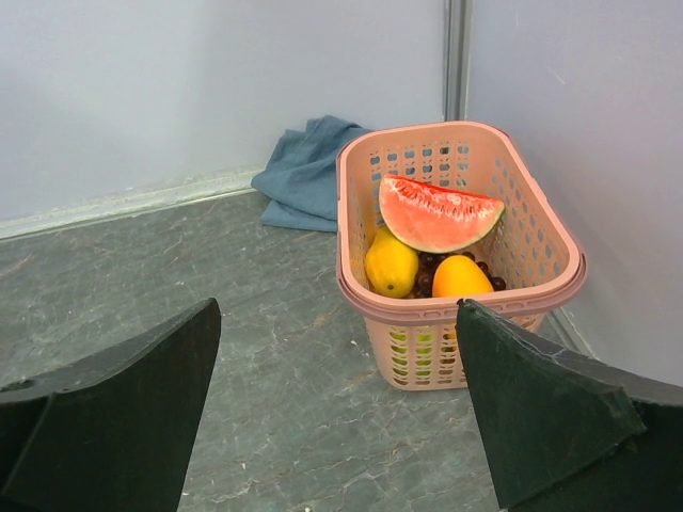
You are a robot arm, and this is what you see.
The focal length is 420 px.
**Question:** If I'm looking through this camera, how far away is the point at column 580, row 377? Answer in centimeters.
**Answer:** 7.9 cm.

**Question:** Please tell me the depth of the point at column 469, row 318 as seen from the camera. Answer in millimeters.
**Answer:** 135 mm.

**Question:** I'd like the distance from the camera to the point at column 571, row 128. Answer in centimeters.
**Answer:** 44.8 cm.

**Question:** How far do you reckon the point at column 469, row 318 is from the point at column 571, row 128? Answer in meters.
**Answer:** 0.409 m.

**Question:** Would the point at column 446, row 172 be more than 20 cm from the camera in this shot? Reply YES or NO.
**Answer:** YES.

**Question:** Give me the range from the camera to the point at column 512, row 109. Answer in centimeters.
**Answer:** 56.6 cm.

